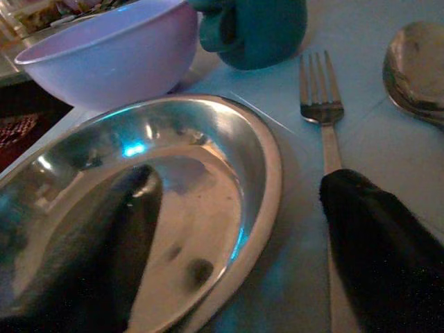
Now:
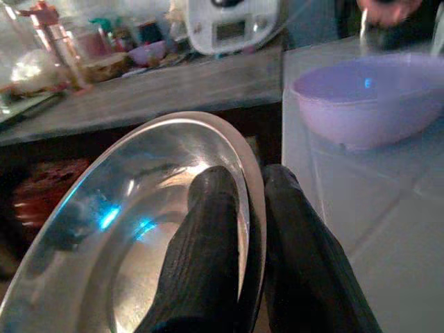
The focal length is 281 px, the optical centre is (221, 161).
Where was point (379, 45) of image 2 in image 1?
out of view
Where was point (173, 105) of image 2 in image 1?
hidden
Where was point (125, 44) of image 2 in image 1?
out of view
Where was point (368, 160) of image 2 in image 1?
hidden
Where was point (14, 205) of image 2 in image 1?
out of view
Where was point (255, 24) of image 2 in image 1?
out of view
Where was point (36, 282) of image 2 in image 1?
out of view
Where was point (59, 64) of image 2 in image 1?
out of view
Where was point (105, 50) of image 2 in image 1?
out of view
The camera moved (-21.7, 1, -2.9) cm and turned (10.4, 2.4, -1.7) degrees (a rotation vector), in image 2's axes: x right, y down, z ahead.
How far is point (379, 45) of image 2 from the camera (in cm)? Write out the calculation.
In image 1: out of view, so can't triangulate
Estimated depth ≈ 50.9 cm
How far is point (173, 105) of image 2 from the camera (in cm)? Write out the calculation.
In image 1: hidden, so can't triangulate
Estimated depth ≈ 53.8 cm
